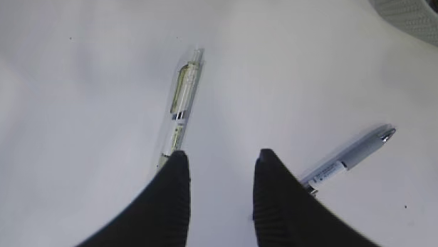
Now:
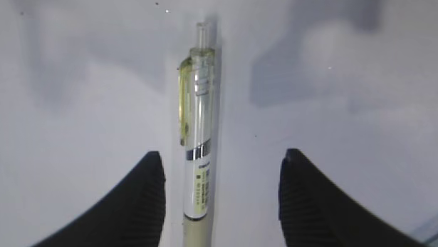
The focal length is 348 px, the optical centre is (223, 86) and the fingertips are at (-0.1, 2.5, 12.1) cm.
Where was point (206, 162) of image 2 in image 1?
[183, 122]
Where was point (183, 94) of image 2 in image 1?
[178, 85]
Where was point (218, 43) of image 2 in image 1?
[202, 61]
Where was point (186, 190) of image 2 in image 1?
[167, 137]
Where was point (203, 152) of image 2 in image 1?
[182, 116]
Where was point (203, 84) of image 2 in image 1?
[191, 78]
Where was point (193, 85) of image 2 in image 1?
[186, 78]
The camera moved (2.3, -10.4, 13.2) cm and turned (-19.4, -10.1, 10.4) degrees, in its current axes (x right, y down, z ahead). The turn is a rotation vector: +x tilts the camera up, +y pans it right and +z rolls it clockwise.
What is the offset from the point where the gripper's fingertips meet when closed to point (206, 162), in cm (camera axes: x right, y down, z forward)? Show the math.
In image 1: (183, 122)
Lens distortion: small
Without the rotation = (183, 122) rotated by (19.4, 10.1, -10.4) degrees = (241, 4)
Parallax in y = 4 - 162 = -158 px
Pixels from centre = 4 - 86 = -82 px
Depth = (focal length * move down - pixels from centre * move ahead) / parallax = (348 * (-10.4) - (-82) * 13.2) / (-158) = (-3619.2 - (-1082.4)) / (-158) = -2536.8 / (-158) = 16.1 cm
Right of the camera = (x - centre x) * depth / focal length = (206 - 223) * 16.1 / 348 = -0.8 cm
Down from the camera = (y - centre y) * depth / focal length = (162 - 86) * 16.1 / 348 = 3.5 cm
From the fingertips = (right, down, depth) - fingertips = (-0.8, 3.5, 16.1) - (-0.1, 2.5, 12.1) = (-0.7, 1.0, 4.0) cm
Between the fingers? no
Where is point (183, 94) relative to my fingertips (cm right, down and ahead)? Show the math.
In image 1: (178, 85)
Lens distortion: small
Without the rotation = (178, 85) rotated by (19.4, 10.1, -10.4) degrees = (228, -34)
Parallax in y = -34 - 94 = -128 px
Pixels from centre = -34 - 86 = -120 px
Depth = (focal length * move down - pixels from centre * move ahead) / parallax = (348 * (-10.4) - (-120) * 13.2) / (-128) = (-3619.2 - (-1584)) / (-128) = -2035.2 / (-128) = 15.9 cm
Right of the camera = (x - centre x) * depth / focal length = (183 - 223) * 15.9 / 348 = -1.8 cm
Down from the camera = (y - centre y) * depth / focal length = (94 - 86) * 15.9 / 348 = 0.4 cm
From the fingertips = (right, down, depth) - fingertips = (-1.8, 0.4, 15.9) - (-0.1, 2.5, 12.1) = (-1.7, -2.1, 3.8) cm
Between the fingers? no
